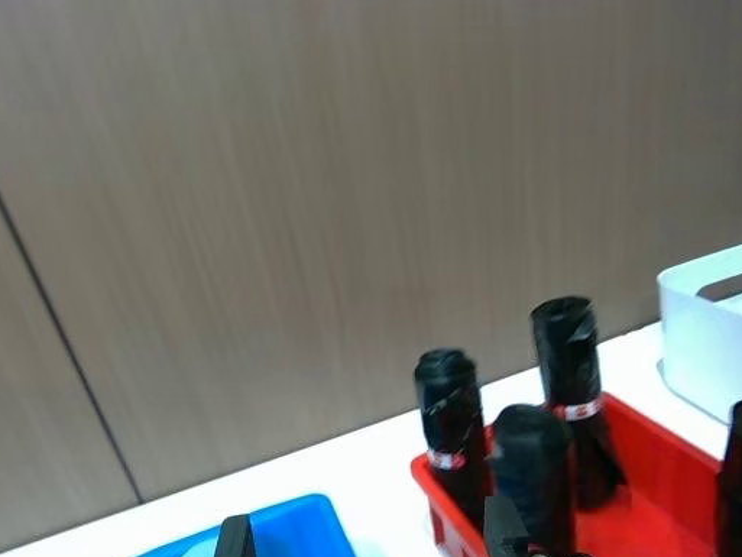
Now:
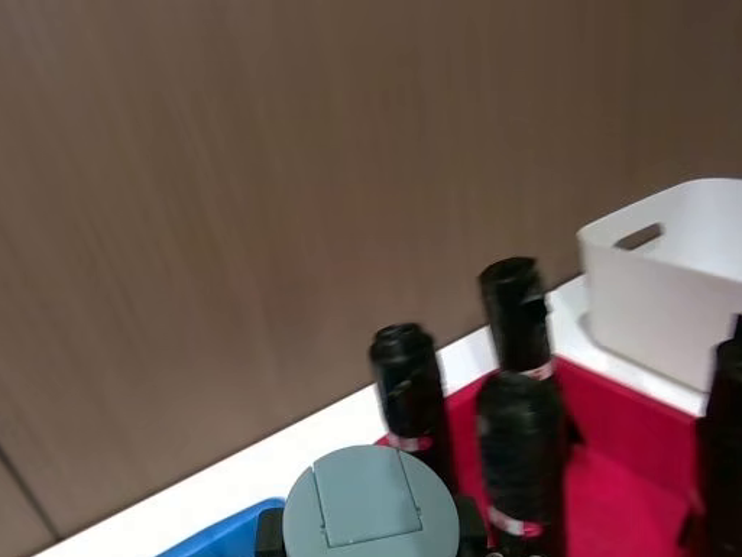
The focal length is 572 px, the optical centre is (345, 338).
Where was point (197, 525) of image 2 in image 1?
[256, 508]
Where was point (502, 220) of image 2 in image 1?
[583, 256]
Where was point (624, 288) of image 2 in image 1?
[696, 336]
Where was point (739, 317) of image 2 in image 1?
out of view
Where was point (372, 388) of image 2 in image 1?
hidden
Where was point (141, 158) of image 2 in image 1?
[241, 180]
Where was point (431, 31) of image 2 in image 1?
[521, 72]
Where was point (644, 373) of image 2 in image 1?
[712, 425]
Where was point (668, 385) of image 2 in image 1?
hidden
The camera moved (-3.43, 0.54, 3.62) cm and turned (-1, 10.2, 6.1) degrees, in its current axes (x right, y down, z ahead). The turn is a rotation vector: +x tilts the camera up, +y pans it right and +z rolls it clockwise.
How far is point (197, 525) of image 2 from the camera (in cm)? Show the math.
In image 1: (256, 508)
Lens distortion: small
With the camera's turn undone = (256, 508) rotated by (1, -10.2, -6.1) degrees = (168, 518)
Shift in x = 168 - 197 = -29 px
Pixels from centre = 168 - 345 = -177 px
Depth = (focal length * move right - pixels from centre * move ahead) / shift = (572 * (-3.43) - (-177) * 3.62) / (-29) = (-1961.96 - (-640.74)) / (-29) = -1321.22 / (-29) = 45.6 cm
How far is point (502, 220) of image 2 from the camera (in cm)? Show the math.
In image 1: (583, 256)
Lens distortion: small
With the camera's turn undone = (583, 256) rotated by (1, -10.2, -6.1) degrees = (462, 232)
Shift in x = 462 - 502 = -40 px
Pixels from centre = 462 - 345 = 117 px
Depth = (focal length * move right - pixels from centre * move ahead) / shift = (572 * (-3.43) - 117 * 3.62) / (-40) = (-1961.96 - 423.54) / (-40) = -2385.5 / (-40) = 59.6 cm
